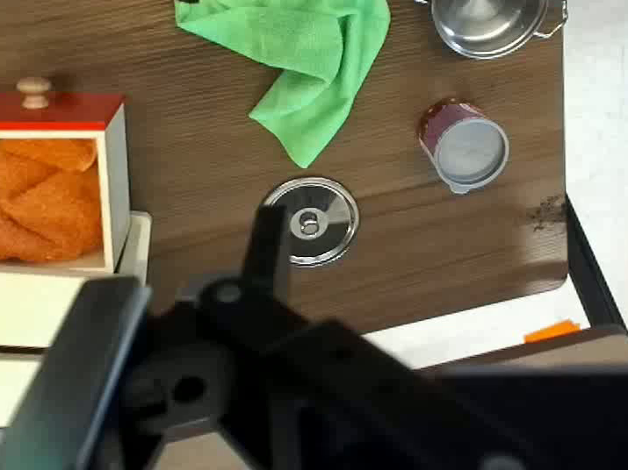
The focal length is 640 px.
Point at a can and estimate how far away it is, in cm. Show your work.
Pixel: (466, 141)
Opposite edges: (437, 102), (490, 182)
Apparent size = √((490 - 437)² + (182 - 102)²) = 96 px
Actual size ≈ 8.6 cm
Depth = focal length · actual size / apparent size = 640 · 8.6 / 96 = 57.3 cm
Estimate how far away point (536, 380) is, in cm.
9.4
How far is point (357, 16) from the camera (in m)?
0.50
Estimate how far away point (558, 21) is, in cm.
56.4
